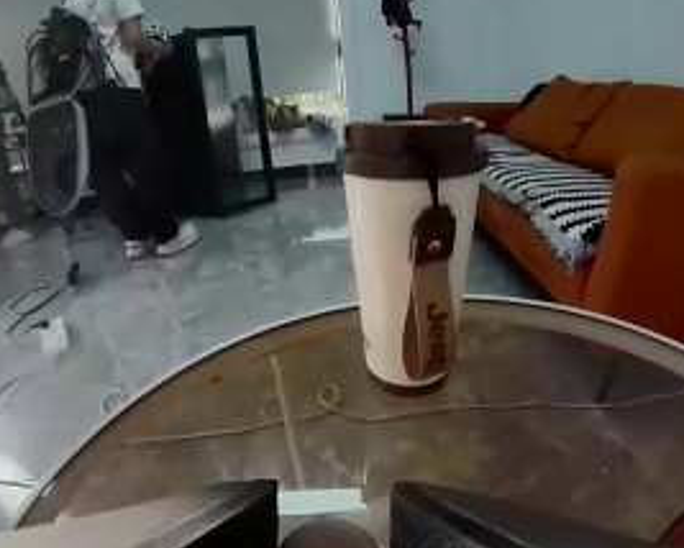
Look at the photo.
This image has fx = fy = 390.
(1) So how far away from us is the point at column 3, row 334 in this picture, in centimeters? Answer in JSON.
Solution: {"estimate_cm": 125.6}
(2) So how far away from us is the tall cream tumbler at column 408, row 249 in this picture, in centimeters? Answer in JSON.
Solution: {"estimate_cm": 20.7}
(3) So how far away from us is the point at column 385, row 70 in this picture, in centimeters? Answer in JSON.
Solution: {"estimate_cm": 265.2}
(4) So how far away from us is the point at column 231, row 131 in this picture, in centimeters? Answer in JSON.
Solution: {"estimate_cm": 209.9}
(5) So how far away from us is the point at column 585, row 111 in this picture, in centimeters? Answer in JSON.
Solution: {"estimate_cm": 123.2}
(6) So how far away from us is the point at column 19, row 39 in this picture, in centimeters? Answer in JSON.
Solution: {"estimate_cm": 233.0}
